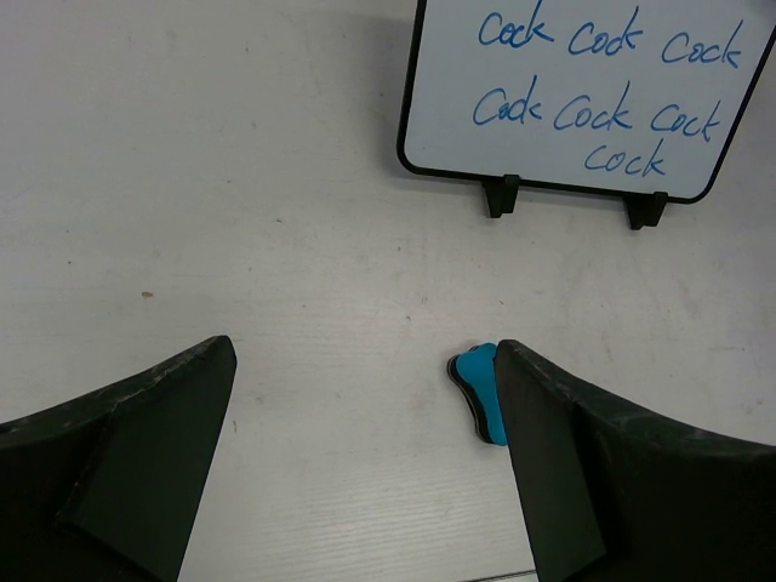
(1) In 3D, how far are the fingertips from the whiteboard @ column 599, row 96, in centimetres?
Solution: 33.6 cm
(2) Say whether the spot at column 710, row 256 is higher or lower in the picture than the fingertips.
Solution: higher
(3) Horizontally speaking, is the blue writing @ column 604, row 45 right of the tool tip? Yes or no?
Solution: yes
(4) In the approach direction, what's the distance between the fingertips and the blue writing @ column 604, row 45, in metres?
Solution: 0.292 m
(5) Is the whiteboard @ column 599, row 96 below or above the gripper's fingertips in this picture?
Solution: above
